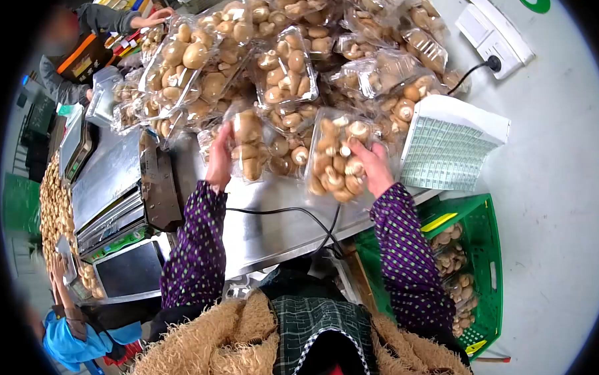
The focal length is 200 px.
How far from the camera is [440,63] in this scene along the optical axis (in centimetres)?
28.9

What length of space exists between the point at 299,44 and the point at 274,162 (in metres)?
0.280

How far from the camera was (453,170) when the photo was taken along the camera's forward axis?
447 millimetres

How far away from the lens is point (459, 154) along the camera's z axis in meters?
0.412

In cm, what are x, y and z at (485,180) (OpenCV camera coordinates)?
(54.8, -2.5, 41.5)

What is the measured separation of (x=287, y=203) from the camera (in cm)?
51.0

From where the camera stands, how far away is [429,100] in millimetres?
323

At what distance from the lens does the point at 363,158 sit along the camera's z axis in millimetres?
354

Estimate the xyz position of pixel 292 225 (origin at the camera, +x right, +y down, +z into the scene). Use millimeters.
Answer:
(-18, 98, 523)

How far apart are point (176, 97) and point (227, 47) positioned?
0.152 metres

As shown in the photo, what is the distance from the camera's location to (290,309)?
0.269 m

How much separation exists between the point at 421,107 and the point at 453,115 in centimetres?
7.9

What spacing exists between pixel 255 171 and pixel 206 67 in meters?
0.276

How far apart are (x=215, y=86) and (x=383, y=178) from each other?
16.00 inches

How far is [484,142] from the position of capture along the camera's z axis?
345mm

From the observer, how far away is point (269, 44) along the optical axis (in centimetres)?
36.4

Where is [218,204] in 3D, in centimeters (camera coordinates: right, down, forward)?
(-15.6, 3.2, 36.8)
